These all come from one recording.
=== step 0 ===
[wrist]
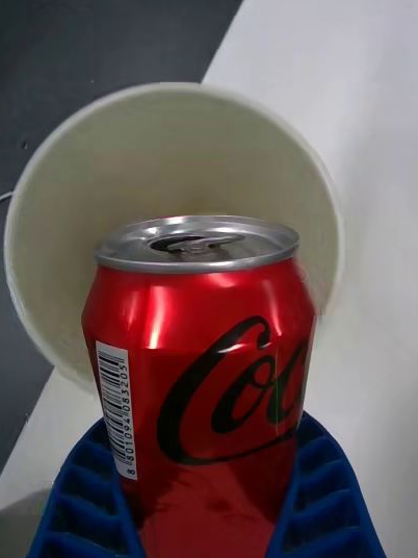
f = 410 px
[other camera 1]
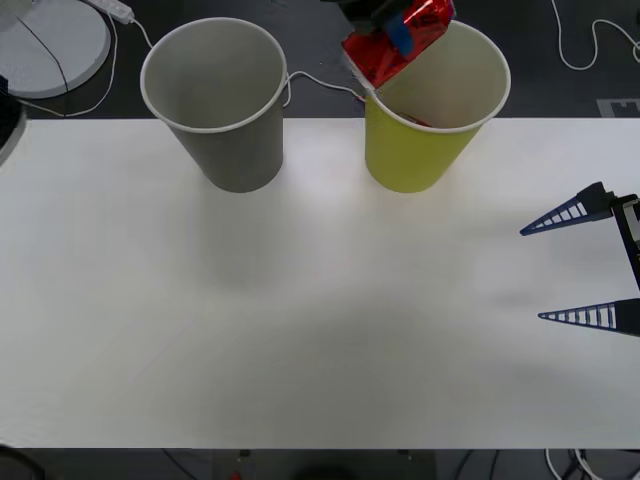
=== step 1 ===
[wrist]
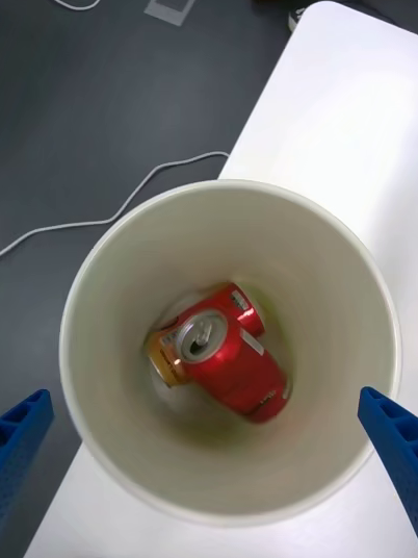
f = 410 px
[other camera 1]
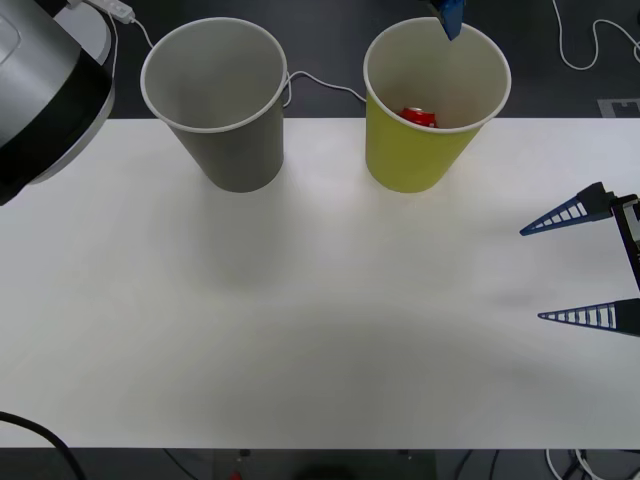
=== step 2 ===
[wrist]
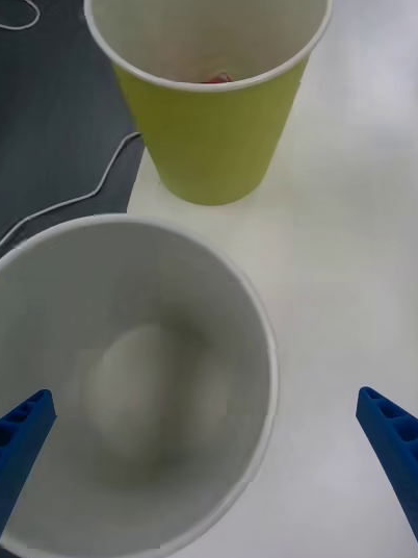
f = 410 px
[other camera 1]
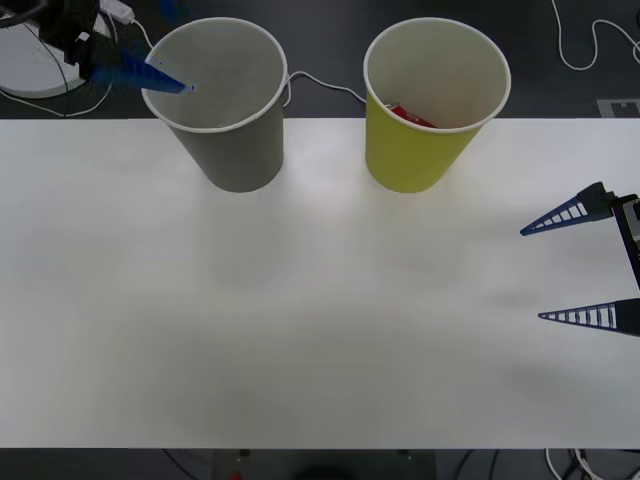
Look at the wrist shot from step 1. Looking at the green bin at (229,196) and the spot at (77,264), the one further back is the spot at (77,264).
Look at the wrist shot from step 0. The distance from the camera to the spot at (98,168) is 0.302 meters.
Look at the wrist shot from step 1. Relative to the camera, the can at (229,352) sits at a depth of 0.354 meters.
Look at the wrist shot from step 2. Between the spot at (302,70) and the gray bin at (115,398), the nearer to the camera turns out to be the spot at (302,70).
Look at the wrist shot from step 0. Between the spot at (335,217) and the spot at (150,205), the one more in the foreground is the spot at (335,217).
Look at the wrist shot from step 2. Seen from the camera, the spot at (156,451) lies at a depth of 0.402 meters.
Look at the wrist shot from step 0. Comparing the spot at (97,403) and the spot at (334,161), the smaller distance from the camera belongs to the spot at (97,403).
